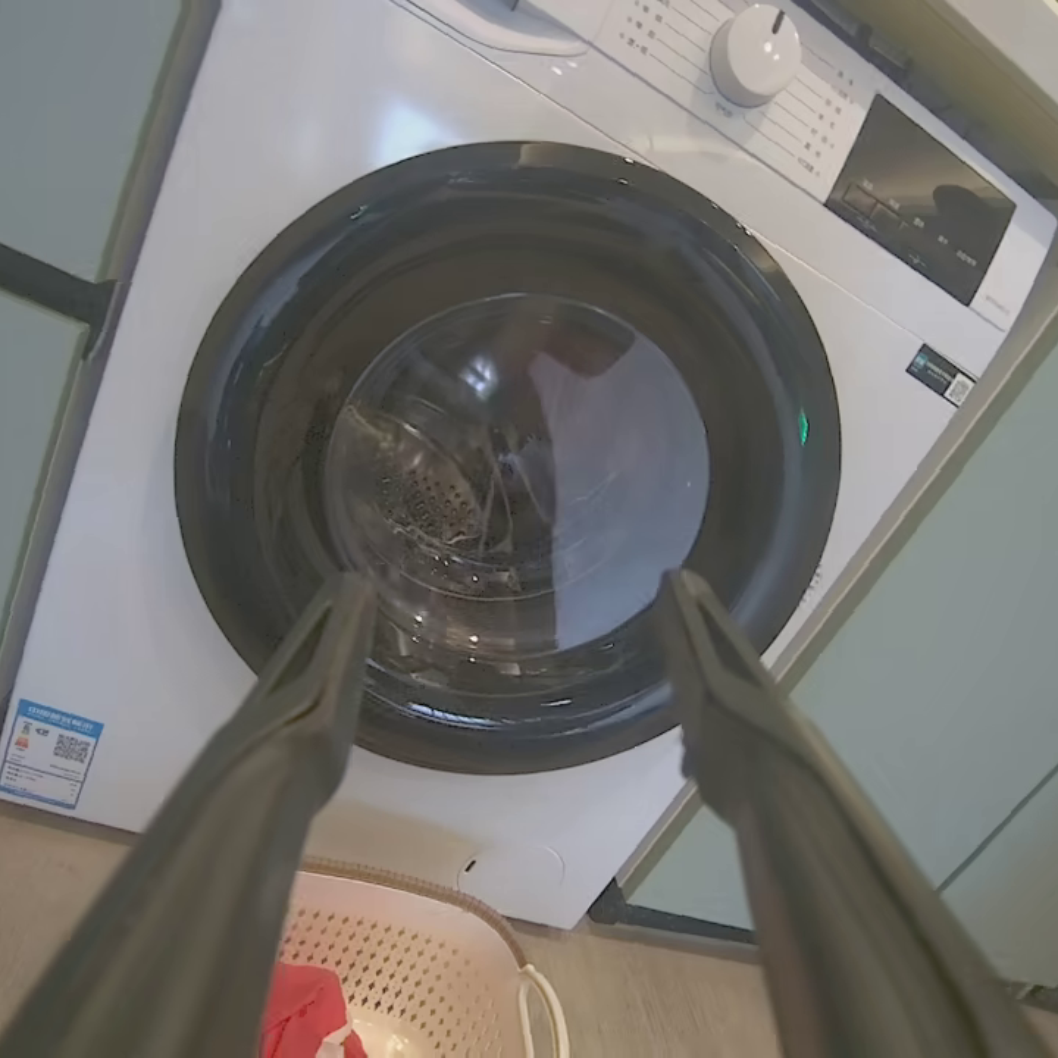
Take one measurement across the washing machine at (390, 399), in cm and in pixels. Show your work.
Physical size ≈ 58.6 cm
Endpoints: (119, 320), (862, 539)
Size in the image = √((862 − 119)² + (539 − 320)²) = 775 px
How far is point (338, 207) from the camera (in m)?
0.439
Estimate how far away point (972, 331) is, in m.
0.577
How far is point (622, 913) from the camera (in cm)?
85.5
